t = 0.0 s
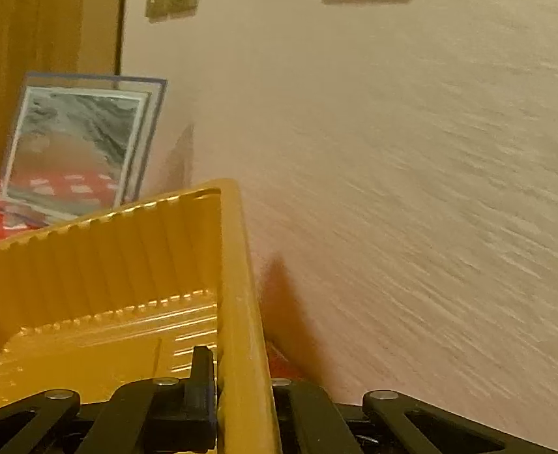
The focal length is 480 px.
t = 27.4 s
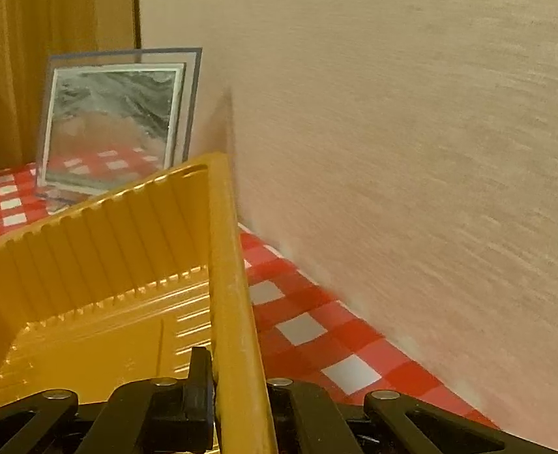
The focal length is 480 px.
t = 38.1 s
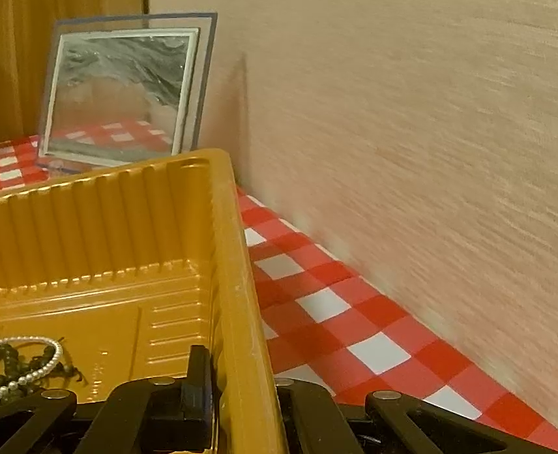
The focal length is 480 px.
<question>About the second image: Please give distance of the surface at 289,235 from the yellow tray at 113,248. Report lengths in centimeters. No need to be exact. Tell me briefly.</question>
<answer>Around 19 cm, point to point.</answer>
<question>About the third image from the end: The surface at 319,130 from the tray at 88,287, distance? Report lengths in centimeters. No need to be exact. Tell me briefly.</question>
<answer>My estimate is 17 cm.</answer>
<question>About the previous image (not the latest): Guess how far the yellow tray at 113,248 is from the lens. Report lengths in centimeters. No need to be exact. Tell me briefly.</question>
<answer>Roughly 26 cm.</answer>
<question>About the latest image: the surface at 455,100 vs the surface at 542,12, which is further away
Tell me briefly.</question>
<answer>The surface at 455,100 is farther.</answer>
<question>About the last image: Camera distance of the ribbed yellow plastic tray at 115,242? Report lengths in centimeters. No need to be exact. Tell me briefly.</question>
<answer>Depth: 27 cm.</answer>
